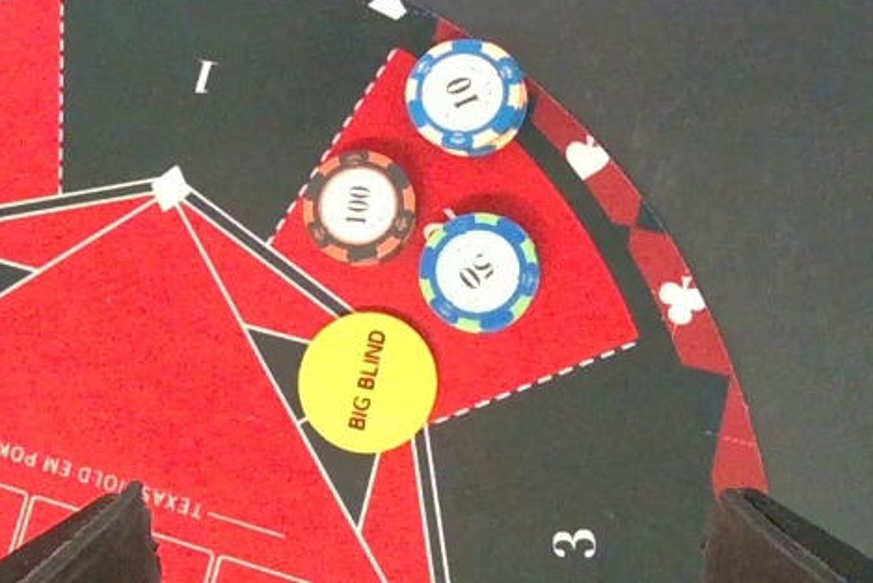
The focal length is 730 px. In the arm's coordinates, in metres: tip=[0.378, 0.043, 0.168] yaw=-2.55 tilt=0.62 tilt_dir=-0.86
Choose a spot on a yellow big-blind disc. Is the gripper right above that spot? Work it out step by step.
Yellow big-blind disc: at (367, 371)
Spot straight below the gripper: (464, 447)
Error right in the image ≈ -0.033 m
Error up in the image ≈ 0.026 m
Image right, in the arm's axes = (cos(yaw), sin(yaw)) = (cos(-2.55), sin(-2.55)) = (-0.830, -0.558)
Image up, in the arm's axes = (-sin(yaw), cos(yaw)) = (0.558, -0.830)
Move = error right * image right + error up * image up = -0.033 * (-0.830, -0.558) + 0.026 * (0.558, -0.830) = (0.042, -0.003) m
Target = tip + move = (0.378, 0.043) + (0.042, -0.003) = (0.420, 0.040) m
Length of the move = sqrt(0.042^2 + (-0.003)^2) = 0.042 m
Lined up (within 0.02 m)? 0.042 >= 0.02, so no
